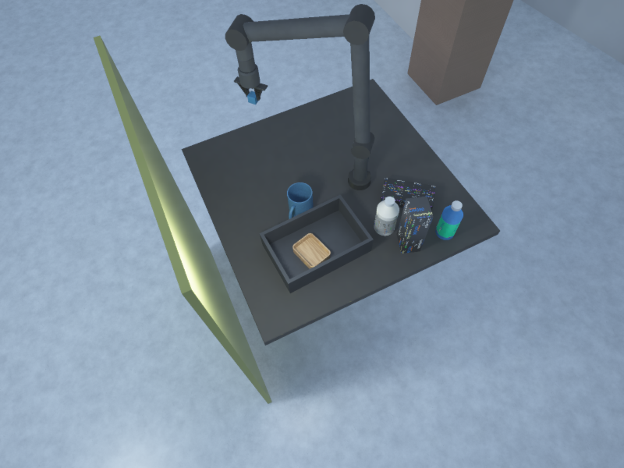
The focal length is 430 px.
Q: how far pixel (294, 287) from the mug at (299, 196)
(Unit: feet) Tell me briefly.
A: Roughly 1 ft in a straight line.
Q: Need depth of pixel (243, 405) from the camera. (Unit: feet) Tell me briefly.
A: Roughly 6 ft.
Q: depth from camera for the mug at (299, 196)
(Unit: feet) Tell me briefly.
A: It's about 5 ft away.
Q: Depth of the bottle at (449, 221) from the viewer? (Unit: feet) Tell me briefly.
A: Roughly 4 ft from the viewpoint.
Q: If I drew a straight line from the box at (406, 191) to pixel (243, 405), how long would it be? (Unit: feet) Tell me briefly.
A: Approximately 4 ft.
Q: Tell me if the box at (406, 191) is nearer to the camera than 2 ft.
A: No
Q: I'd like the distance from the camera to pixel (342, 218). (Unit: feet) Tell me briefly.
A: Its depth is about 5 ft.
